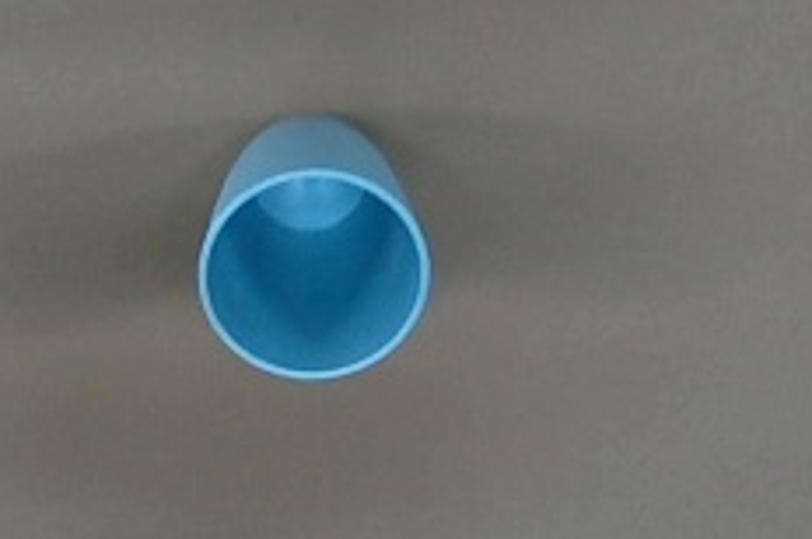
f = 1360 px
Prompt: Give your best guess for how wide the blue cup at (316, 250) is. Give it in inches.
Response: 3

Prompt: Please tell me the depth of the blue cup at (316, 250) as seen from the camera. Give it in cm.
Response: 56

